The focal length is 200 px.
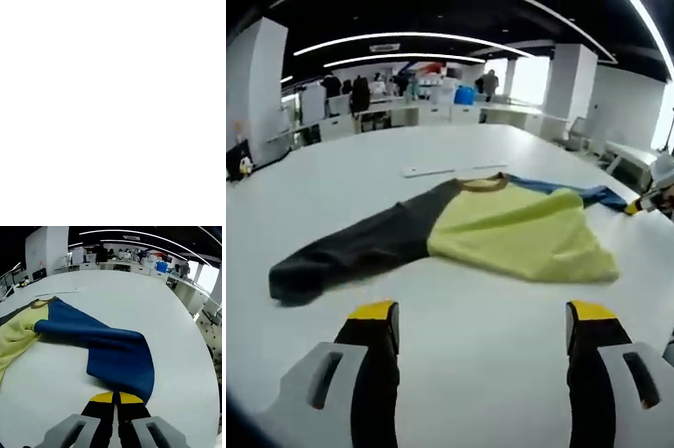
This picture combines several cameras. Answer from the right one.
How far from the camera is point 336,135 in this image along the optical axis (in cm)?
186.4

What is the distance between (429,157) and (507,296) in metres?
0.468

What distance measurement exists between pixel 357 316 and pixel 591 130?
11.937 ft

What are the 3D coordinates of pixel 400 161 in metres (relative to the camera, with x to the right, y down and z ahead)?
(-0.147, -0.181, 0.546)

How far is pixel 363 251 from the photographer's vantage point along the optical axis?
25.7 centimetres

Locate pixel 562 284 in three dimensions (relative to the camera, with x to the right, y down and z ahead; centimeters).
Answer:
(14.9, 8.3, 22.7)

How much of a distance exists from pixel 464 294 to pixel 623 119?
4926mm

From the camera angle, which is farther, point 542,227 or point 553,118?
point 553,118

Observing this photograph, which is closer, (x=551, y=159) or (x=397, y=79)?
(x=551, y=159)

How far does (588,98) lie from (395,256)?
4801 millimetres

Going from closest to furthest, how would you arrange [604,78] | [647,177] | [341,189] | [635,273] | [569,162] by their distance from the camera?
[635,273]
[341,189]
[569,162]
[647,177]
[604,78]

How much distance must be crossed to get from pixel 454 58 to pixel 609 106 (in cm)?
489.4

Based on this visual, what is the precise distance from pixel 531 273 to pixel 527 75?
5994 millimetres

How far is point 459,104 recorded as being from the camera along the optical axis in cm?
212.6

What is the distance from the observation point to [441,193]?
0.390 metres

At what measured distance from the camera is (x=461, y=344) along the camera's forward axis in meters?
0.176

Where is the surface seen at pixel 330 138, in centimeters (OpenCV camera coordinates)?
(-142.8, -96.1, 185.2)

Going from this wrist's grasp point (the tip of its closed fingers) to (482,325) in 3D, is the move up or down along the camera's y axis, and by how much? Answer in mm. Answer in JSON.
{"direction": "down", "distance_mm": 61}

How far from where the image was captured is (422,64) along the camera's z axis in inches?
187.36

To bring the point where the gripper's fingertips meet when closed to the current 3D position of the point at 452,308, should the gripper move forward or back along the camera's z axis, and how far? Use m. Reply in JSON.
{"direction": "forward", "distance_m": 0.087}

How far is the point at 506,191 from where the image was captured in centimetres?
40.2

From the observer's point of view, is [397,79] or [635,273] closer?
[635,273]

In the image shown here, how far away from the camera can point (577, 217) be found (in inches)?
11.69

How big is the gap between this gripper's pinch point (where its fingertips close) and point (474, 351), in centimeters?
9.2

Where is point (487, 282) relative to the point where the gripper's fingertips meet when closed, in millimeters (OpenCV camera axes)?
(28, 25, 114)

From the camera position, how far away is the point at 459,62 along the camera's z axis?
4899mm

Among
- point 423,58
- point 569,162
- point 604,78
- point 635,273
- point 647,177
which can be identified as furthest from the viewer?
point 423,58
